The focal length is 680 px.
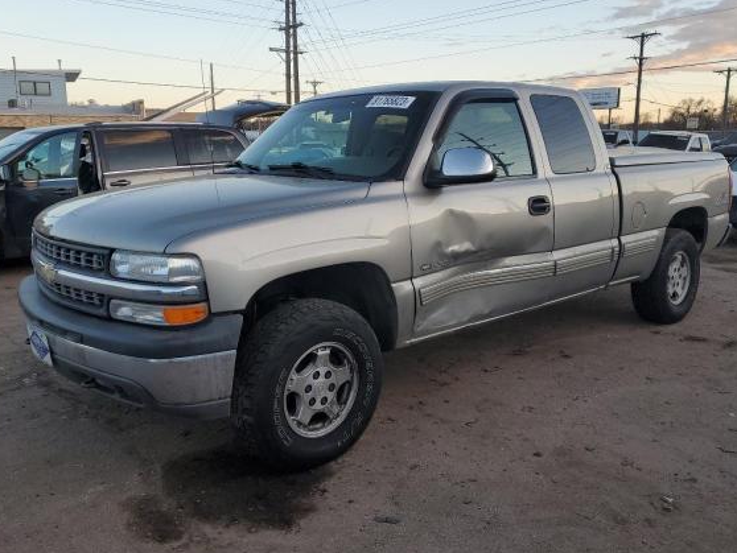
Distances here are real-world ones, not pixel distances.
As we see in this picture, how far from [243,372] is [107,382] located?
0.58m

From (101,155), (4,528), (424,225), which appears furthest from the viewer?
(101,155)

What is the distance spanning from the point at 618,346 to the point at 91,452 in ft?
12.6

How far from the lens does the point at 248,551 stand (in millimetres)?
2702

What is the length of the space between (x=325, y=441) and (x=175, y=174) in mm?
5298

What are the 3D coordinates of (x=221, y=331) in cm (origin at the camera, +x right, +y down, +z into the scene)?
(-63, 24, 289)

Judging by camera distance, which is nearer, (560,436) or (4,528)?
(4,528)

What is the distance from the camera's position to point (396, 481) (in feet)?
10.7

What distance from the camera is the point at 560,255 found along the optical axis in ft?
14.9

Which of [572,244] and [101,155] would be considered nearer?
[572,244]

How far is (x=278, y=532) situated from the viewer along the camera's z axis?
2.83 m

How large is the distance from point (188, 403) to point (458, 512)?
1.27 metres

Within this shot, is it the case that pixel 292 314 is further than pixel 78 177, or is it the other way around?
pixel 78 177

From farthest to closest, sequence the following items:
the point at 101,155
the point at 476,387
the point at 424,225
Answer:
the point at 101,155
the point at 476,387
the point at 424,225

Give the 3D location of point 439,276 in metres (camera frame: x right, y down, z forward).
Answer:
(0.39, 0.00, 3.76)

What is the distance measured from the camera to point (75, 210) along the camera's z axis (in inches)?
135

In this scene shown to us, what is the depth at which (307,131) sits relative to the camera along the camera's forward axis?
14.3 ft

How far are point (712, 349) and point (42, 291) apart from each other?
4.73 m

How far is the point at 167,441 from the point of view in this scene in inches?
144

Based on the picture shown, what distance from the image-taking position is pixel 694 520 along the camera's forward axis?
9.64 ft

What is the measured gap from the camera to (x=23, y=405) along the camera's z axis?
4104 mm

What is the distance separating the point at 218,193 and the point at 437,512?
189cm

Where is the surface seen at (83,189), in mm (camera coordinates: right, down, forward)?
(-3151, -965, 7473)
